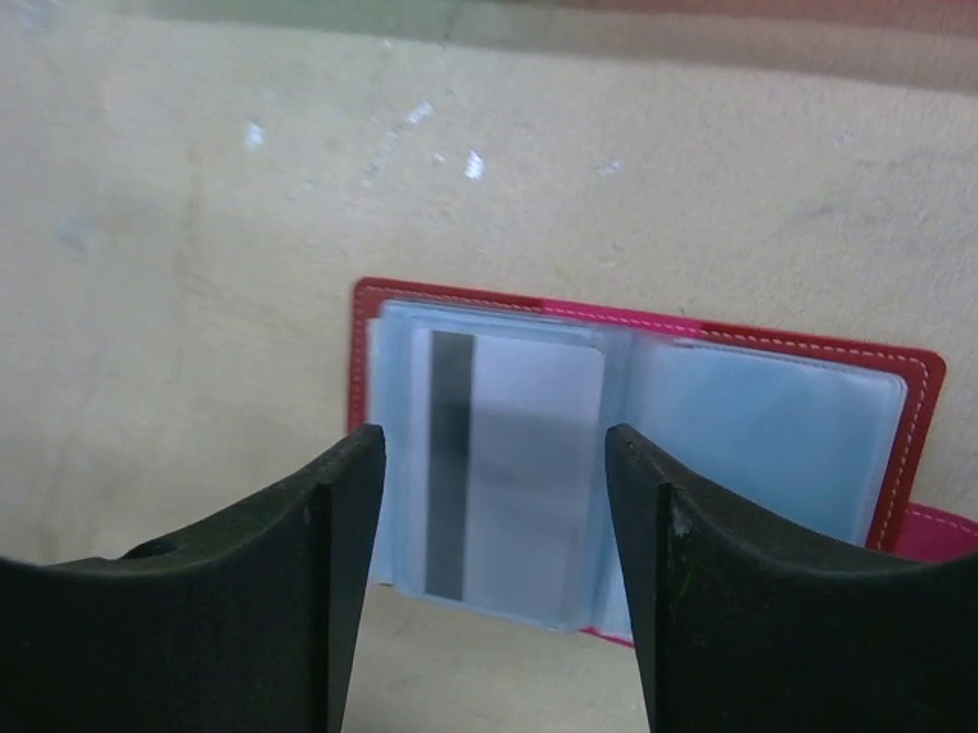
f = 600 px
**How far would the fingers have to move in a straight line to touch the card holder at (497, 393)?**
0.020 m

